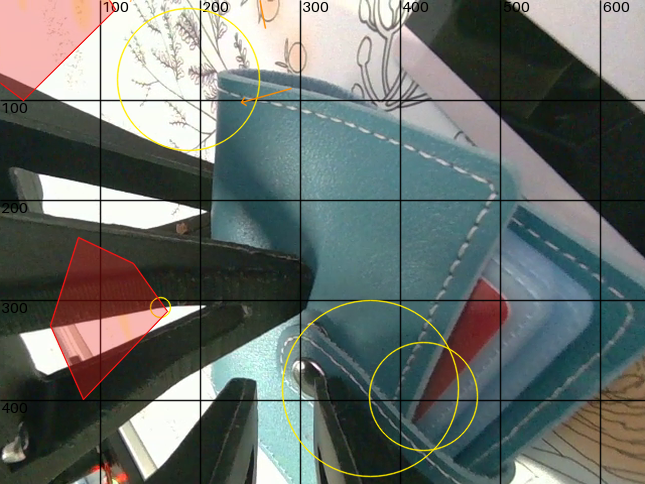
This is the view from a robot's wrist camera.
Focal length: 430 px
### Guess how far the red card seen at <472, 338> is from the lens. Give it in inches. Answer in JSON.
{"estimate_in": 2.8}

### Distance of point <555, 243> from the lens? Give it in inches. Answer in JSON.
{"estimate_in": 2.6}

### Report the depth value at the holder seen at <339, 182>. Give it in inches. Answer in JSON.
{"estimate_in": 3.1}

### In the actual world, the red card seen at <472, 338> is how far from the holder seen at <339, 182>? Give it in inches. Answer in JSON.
{"estimate_in": 1.4}

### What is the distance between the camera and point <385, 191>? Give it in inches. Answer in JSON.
{"estimate_in": 2.9}

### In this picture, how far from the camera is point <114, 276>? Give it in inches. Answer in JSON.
{"estimate_in": 2.6}

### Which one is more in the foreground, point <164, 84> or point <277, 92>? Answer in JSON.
{"estimate": "point <277, 92>"}

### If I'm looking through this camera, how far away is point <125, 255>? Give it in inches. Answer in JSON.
{"estimate_in": 2.7}

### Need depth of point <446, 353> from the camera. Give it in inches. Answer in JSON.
{"estimate_in": 3.0}

